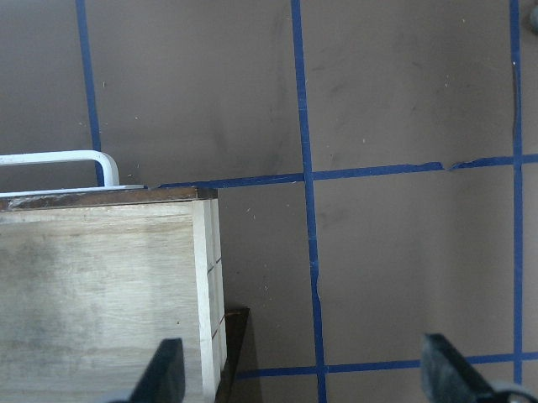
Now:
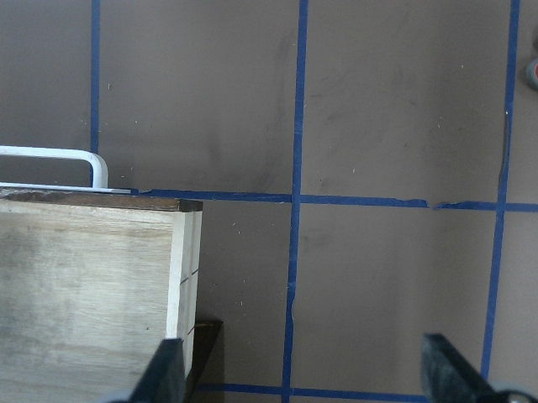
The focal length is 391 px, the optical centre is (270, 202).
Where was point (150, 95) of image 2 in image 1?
[148, 88]
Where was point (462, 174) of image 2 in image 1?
[475, 131]
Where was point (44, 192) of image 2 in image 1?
[57, 196]
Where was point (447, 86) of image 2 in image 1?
[450, 42]
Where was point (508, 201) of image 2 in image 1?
[524, 153]
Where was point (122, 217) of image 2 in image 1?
[139, 212]
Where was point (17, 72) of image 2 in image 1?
[9, 82]
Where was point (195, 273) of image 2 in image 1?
[219, 261]
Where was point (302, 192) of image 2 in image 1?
[314, 169]
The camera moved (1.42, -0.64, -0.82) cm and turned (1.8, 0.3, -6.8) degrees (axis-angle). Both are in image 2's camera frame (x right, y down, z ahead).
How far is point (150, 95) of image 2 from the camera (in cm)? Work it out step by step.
Match in image 1: (148, 88)
Lens distortion: small
Corrected for the turn = (148, 88) rotated by (-1.8, -0.3, 6.8) degrees = (160, 87)
Parallax in x = 160 - 150 = 10 px
Pixels from centre = 160 - 270 = -110 px
Depth = (focal length * move right - pixels from centre * move ahead) / parallax = (391 * 1.42 - (-110) * (-0.82)) / 10 = (555.22 - 90.2) / 10 = 465.02 / 10 = 46.5 cm
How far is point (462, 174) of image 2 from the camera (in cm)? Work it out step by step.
Match in image 1: (475, 131)
Lens distortion: small
Corrected for the turn = (475, 131) rotated by (-1.8, -0.3, 6.8) degrees = (478, 168)
Parallax in x = 478 - 462 = 16 px
Pixels from centre = 478 - 270 = 208 px
Depth = (focal length * move right - pixels from centre * move ahead) / parallax = (391 * 1.42 - 208 * (-0.82)) / 16 = (555.22 - (-170.56)) / 16 = 725.78 / 16 = 45.4 cm
